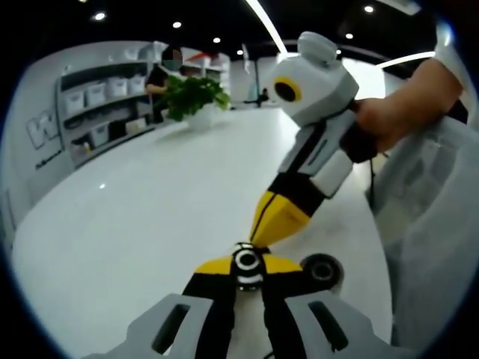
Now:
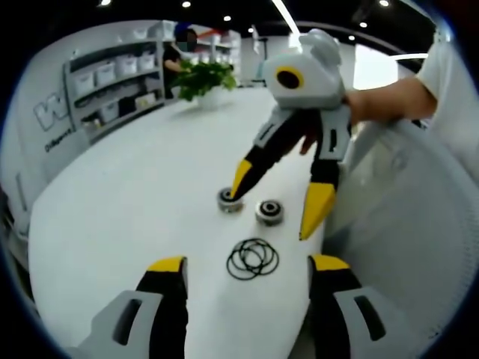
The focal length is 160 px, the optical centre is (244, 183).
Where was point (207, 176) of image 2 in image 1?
[202, 219]
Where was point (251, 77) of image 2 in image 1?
[242, 99]
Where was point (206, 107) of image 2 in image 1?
[197, 128]
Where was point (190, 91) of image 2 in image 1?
[180, 110]
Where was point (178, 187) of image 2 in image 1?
[158, 236]
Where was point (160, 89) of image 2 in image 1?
[150, 113]
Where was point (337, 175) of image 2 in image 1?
moved
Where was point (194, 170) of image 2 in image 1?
[183, 207]
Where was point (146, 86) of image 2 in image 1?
[137, 110]
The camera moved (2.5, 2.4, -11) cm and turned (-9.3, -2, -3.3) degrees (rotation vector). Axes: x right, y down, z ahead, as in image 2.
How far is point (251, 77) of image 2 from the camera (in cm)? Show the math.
In image 1: (242, 99)
Lens distortion: too large to triangulate
Depth: about 407.6 cm
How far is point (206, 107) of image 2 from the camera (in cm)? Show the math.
In image 1: (197, 128)
Lens distortion: too large to triangulate
Depth: about 77.9 cm
